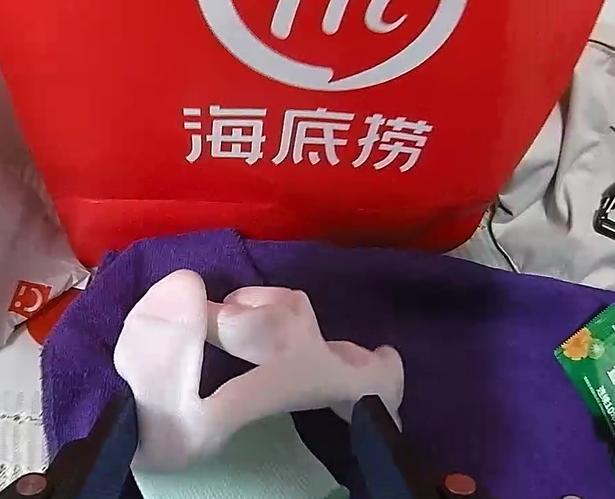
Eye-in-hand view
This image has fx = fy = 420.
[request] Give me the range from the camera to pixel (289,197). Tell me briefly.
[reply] Close to 7.1 inches.
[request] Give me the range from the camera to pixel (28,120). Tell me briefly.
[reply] Close to 5.0 inches.
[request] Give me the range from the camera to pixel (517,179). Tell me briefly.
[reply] Close to 9.3 inches.
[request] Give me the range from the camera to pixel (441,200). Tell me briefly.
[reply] Close to 7.7 inches.
